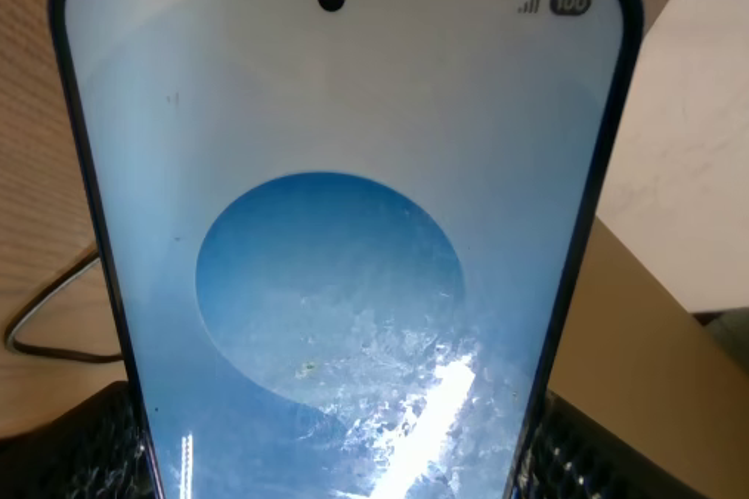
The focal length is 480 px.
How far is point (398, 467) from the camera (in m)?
0.085
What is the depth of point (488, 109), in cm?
6.1
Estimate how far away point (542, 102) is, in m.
0.060
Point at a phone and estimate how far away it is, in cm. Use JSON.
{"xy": [343, 132], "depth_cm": 6.3}
